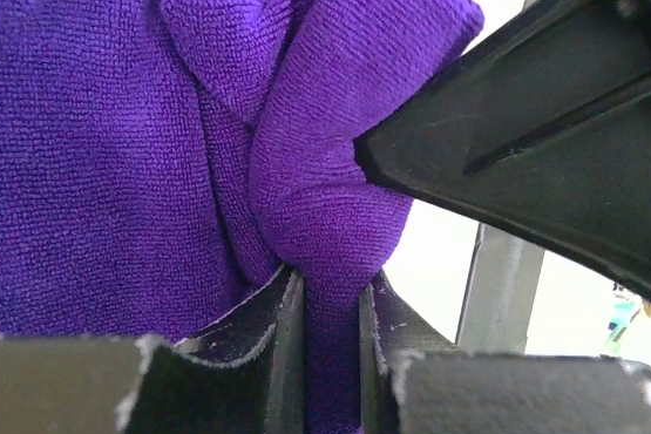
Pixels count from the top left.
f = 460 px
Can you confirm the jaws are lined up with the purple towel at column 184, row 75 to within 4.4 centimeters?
No
